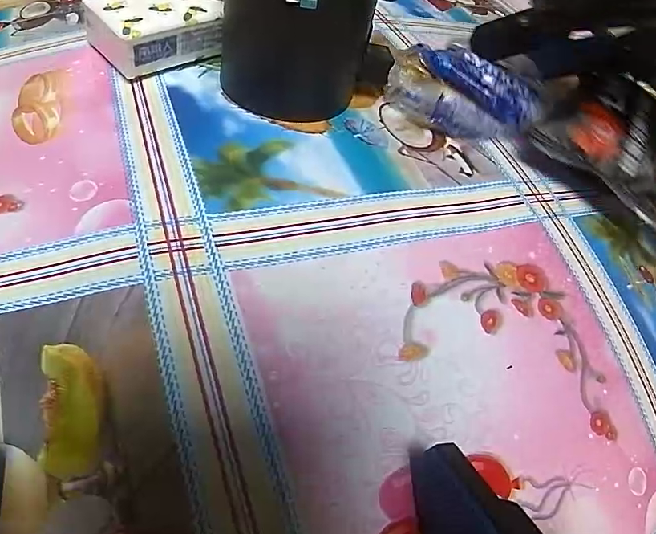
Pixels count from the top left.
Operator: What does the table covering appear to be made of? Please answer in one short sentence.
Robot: The table covering appears to be made of smooth printed plastic.
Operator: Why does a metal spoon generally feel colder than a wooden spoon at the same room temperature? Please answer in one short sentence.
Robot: Metal conducts heat away from the hand more quickly than wood does.
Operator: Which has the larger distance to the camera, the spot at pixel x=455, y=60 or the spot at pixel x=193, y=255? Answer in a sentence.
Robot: Of the spot at pixel x=455, y=60 and the spot at pixel x=193, y=255, the camera is farther from the spot at pixel x=455, y=60.
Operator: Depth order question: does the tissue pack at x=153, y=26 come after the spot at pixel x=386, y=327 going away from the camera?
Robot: yes
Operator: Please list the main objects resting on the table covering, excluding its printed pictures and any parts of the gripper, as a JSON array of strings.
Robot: ["white pack with a yellow fruit pattern", "black cylindrical object", "shiny blue and clear wrapper", "dark wrapper with a red-orange patch"]
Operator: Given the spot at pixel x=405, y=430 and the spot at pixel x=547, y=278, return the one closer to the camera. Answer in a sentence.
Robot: Between the spot at pixel x=405, y=430 and the spot at pixel x=547, y=278, the one that comes first in depth is the spot at pixel x=405, y=430.
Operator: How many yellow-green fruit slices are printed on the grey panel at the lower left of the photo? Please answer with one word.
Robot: One
